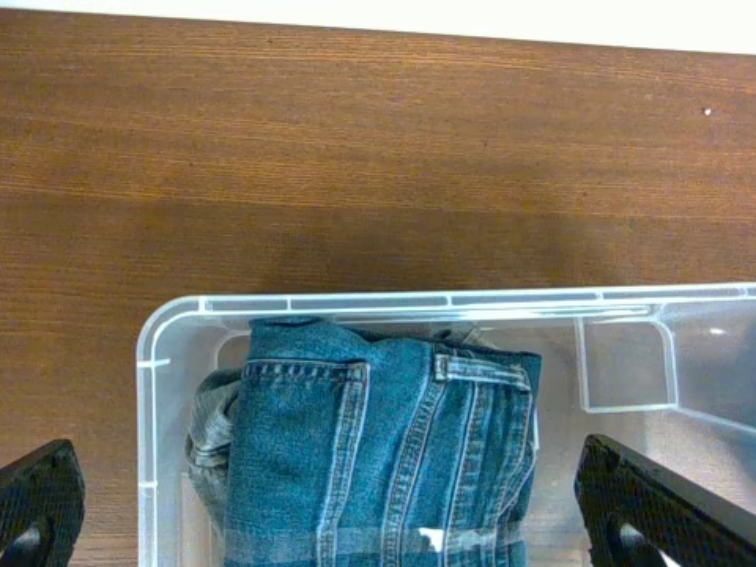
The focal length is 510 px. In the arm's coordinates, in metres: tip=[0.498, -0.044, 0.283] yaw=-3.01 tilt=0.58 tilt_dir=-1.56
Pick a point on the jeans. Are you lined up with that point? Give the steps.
Jeans: at (383, 455)
Going straight down, the gripper lands at: (306, 392)
Gap right in the picture: about 0.043 m
Gap up in the picture: about -0.035 m
Picture right, in the arm's axes = (cos(yaw), sin(yaw)) = (cos(-3.01), sin(-3.01)) = (-0.991, -0.131)
Picture up, in the arm's axes = (-sin(yaw), cos(yaw)) = (0.131, -0.991)
Move = gap right * picture right + gap up * picture up = 0.043 * (-0.991, -0.131) + (-0.035) * (0.131, -0.991) = (-0.047, 0.029) m
New position = tip + move = (0.498, -0.044) + (-0.047, 0.029) = (0.451, -0.015) m
Distance to move = sqrt((-0.047)^2 + 0.029^2) = 0.055 m
Lined up (within 0.02 m)? 0.055 >= 0.02, so no
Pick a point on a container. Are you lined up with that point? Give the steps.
Container: at (690, 367)
Going straight down, the gripper lands at: (306, 392)
Gap right in the picture: about 0.312 m
Gap up in the picture: about 0.009 m
Picture right, in the arm's axes = (cos(yaw), sin(yaw)) = (cos(-3.01), sin(-3.01)) = (-0.991, -0.131)
Picture up, in the arm's axes = (-sin(yaw), cos(yaw)) = (0.131, -0.991)
Move = gap right * picture right + gap up * picture up = 0.312 * (-0.991, -0.131) + 0.009 * (0.131, -0.991) = (-0.308, -0.050) m
New position = tip + move = (0.498, -0.044) + (-0.308, -0.050) = (0.190, -0.094) m
Distance to move = sqrt((-0.308)^2 + (-0.050)^2) = 0.312 m
Lined up (within 0.02 m)? 0.312 >= 0.02, so no
